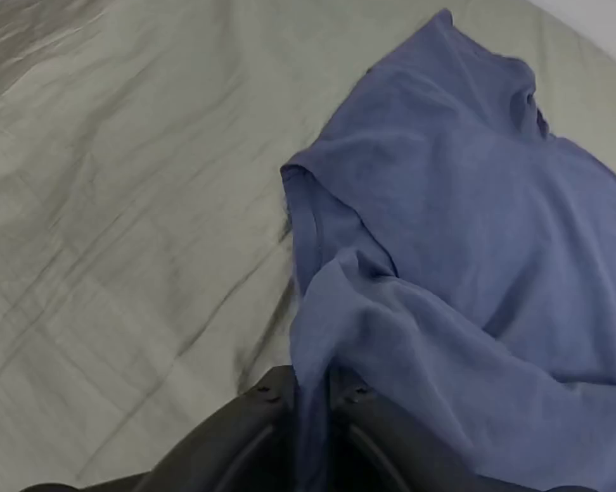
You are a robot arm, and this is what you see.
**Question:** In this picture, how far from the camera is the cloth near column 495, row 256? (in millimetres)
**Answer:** 229 millimetres

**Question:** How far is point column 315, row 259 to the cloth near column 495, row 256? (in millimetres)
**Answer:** 128 millimetres

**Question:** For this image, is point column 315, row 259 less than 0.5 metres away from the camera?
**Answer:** yep

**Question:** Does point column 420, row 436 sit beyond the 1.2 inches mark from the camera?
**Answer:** yep

